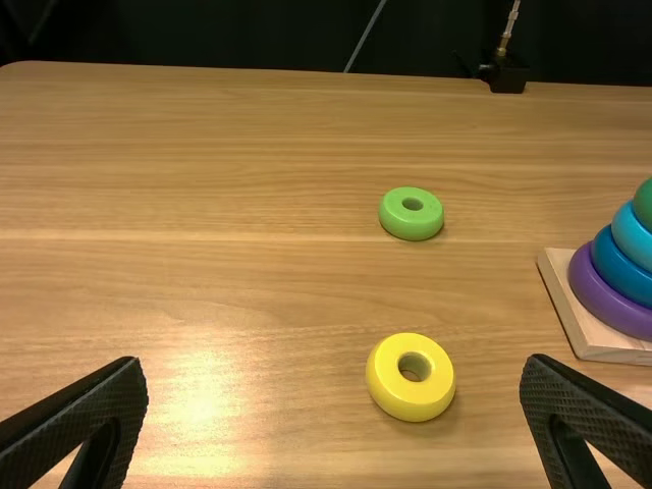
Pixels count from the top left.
distance camera to point column 434, row 264 = 298 mm
depth order point column 525, row 183 vs point column 486, row 457 - farther = point column 525, row 183
point column 204, row 459 distance from lens = 191 mm
point column 497, row 21 depth (from camera) = 591 mm
point column 46, row 268 distance from viewpoint = 274 mm
point column 467, row 84 distance from viewpoint = 567 mm
